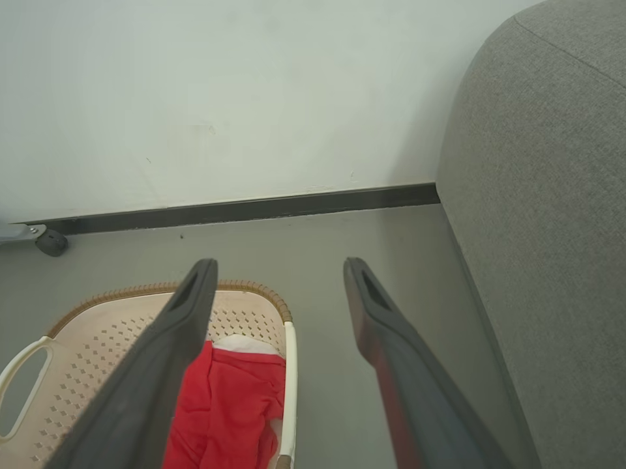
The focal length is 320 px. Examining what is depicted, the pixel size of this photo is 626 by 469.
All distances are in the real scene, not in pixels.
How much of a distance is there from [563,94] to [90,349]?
20.91 inches

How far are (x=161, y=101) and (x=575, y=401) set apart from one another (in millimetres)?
580

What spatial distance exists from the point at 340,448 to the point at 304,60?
48.8cm

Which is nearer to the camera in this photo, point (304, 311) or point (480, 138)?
point (480, 138)

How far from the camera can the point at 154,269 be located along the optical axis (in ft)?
1.887

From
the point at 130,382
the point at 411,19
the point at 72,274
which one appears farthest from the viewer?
the point at 72,274

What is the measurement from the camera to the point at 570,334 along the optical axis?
205mm

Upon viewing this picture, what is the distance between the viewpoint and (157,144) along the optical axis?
53.2cm

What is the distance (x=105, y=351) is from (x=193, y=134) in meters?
0.352

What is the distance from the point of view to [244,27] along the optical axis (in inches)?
16.27

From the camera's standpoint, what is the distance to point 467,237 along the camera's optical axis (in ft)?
1.194

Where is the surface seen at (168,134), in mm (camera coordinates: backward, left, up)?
(-520, 238, 165)

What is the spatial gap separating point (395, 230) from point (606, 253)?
0.377 metres

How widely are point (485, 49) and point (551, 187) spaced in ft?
0.671

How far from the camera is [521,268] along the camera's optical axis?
25.8cm

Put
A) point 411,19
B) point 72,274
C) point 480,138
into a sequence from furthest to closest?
point 72,274, point 411,19, point 480,138

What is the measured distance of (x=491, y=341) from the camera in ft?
1.317

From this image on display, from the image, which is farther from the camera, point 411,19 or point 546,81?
point 411,19

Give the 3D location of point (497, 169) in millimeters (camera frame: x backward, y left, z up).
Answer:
(-297, -165, 58)

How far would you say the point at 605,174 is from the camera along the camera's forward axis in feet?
0.625

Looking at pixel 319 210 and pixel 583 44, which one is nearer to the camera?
pixel 583 44

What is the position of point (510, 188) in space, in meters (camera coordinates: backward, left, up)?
(-0.276, -0.165, 0.038)

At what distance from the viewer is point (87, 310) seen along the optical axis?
0.354 meters
